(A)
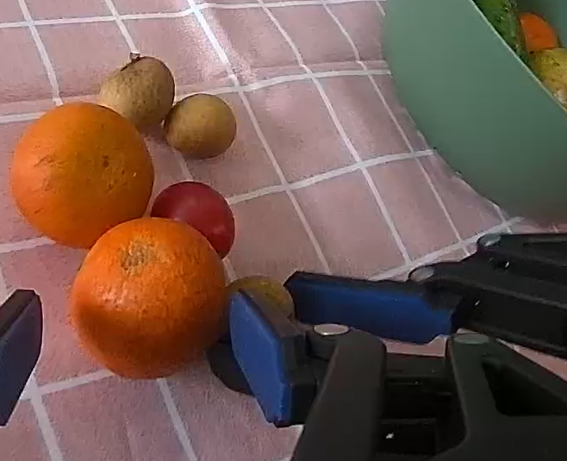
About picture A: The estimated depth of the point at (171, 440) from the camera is 0.185 m.
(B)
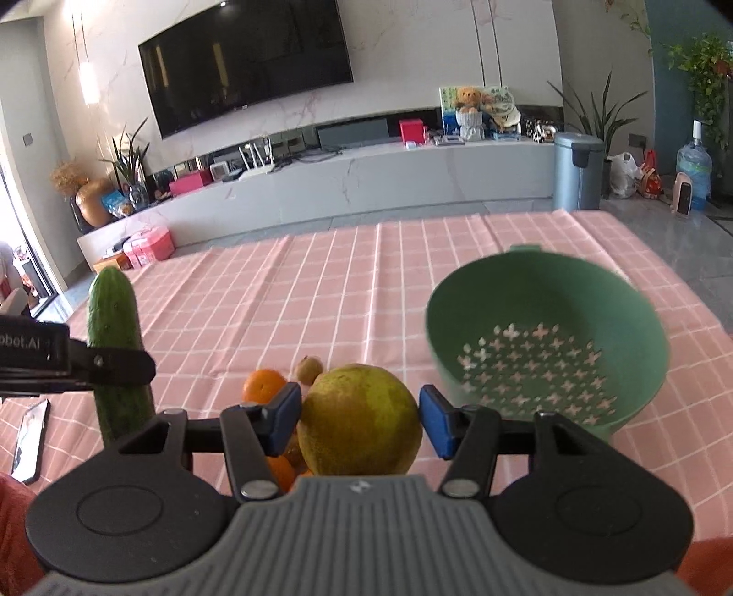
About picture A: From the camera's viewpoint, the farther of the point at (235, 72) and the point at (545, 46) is the point at (545, 46).
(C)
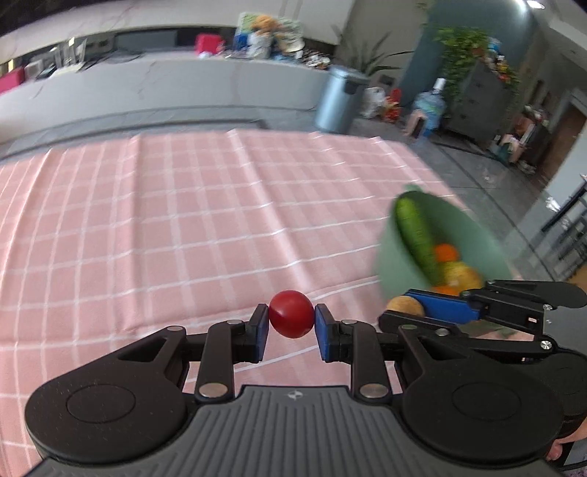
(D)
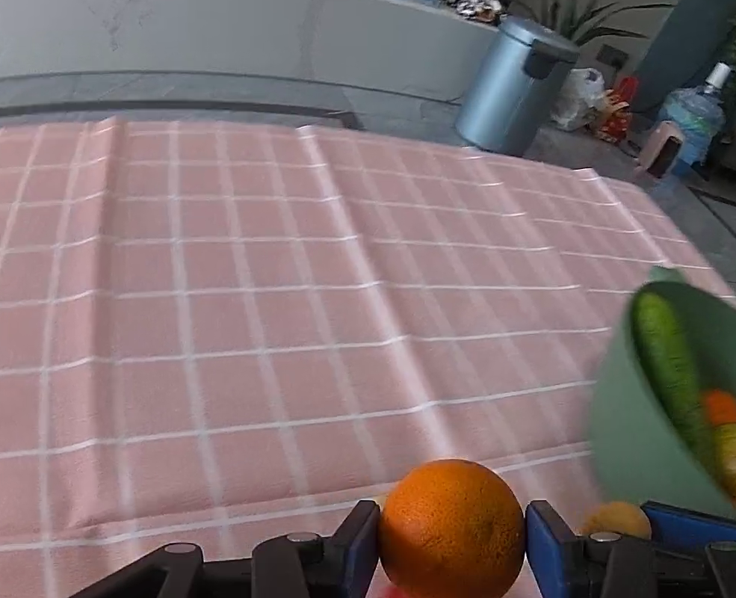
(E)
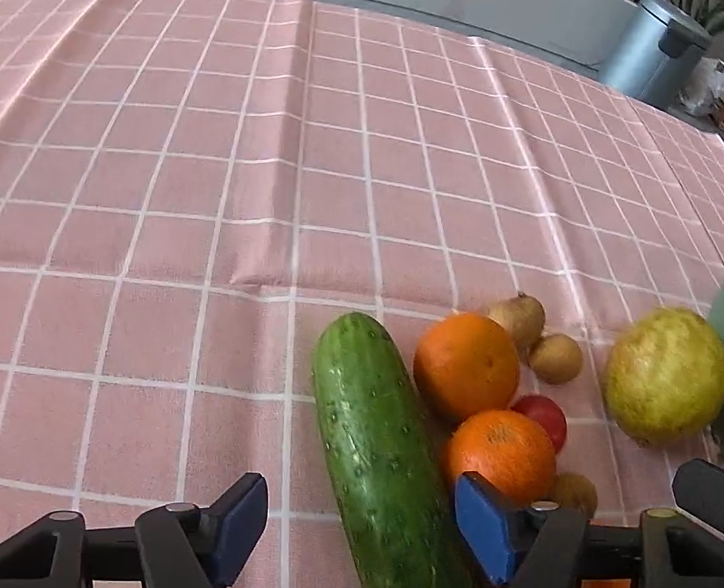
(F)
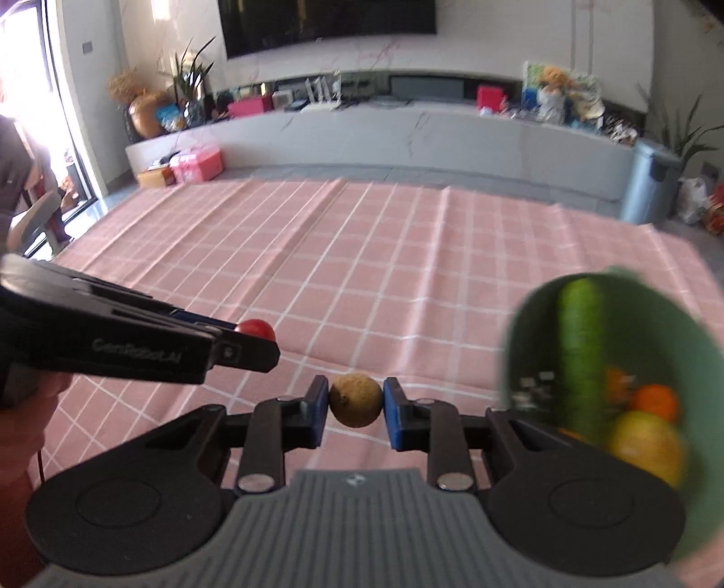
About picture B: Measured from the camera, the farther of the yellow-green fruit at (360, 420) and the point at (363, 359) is the point at (363, 359).
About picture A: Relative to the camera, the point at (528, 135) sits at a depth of 0.239 m.
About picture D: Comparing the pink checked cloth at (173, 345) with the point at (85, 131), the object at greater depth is the point at (85, 131).
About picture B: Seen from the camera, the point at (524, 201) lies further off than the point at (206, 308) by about 1.102 m.
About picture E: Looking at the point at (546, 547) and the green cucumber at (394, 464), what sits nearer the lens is the point at (546, 547).
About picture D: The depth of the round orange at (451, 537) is 0.118 m.
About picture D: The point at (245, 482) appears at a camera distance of 0.229 m.
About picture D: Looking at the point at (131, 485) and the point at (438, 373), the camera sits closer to the point at (131, 485).
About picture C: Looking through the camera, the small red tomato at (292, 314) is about 0.136 m away.
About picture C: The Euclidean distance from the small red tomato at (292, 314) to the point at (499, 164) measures 3.743 m.
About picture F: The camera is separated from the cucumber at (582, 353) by 0.161 m.
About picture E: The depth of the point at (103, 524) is 0.156 m.
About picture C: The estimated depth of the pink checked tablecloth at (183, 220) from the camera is 0.294 m.
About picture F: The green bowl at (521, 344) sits 0.183 m from the camera.
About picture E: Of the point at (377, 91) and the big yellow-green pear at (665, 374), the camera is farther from the point at (377, 91).
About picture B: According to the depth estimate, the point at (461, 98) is 1.494 m from the camera.
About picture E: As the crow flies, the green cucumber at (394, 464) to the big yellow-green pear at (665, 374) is 0.131 m.
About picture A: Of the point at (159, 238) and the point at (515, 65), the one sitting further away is the point at (515, 65).
